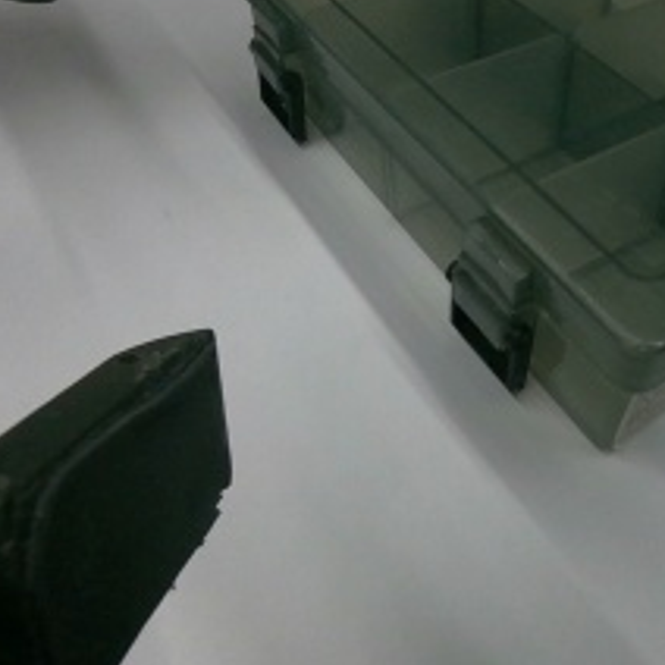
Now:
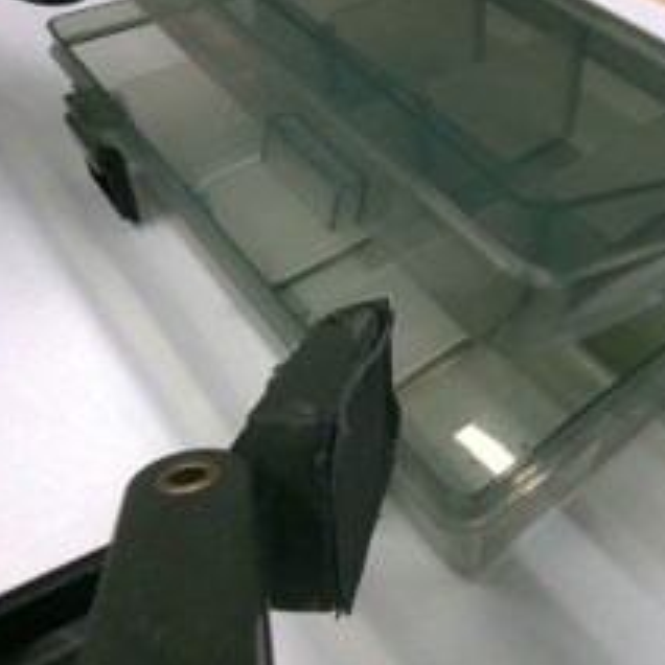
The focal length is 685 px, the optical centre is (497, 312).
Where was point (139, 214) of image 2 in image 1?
[306, 134]
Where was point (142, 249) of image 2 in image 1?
[311, 164]
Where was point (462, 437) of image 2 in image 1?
hidden
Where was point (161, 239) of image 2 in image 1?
[325, 158]
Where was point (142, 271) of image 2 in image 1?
[312, 182]
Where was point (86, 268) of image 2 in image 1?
[264, 177]
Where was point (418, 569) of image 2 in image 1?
[564, 441]
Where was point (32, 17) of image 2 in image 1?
out of view
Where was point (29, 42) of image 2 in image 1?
out of view
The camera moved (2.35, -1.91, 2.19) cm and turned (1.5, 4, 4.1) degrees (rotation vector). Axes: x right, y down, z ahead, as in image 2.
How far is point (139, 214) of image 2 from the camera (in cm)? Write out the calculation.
Match in image 1: (306, 134)
Lens distortion: small
With the camera's turn undone = (306, 134) rotated by (-1.5, -4, -4.1) degrees = (243, 165)
Parallax in x = 243 - 139 = 104 px
Pixels from centre = 243 - 497 = -254 px
Depth = (focal length * move right - pixels from centre * move ahead) / parallax = (685 * 2.35 - (-254) * 2.19) / 104 = (1609.75 - (-556.26)) / 104 = 2166.01 / 104 = 20.8 cm
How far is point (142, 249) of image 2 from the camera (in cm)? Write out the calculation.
Match in image 1: (311, 164)
Lens distortion: small
With the camera's turn undone = (311, 164) rotated by (-1.5, -4, -4.1) degrees = (250, 195)
Parallax in x = 250 - 142 = 108 px
Pixels from centre = 250 - 497 = -247 px
Depth = (focal length * move right - pixels from centre * move ahead) / parallax = (685 * 2.35 - (-247) * 2.19) / 108 = (1609.75 - (-540.93)) / 108 = 2150.68 / 108 = 19.9 cm
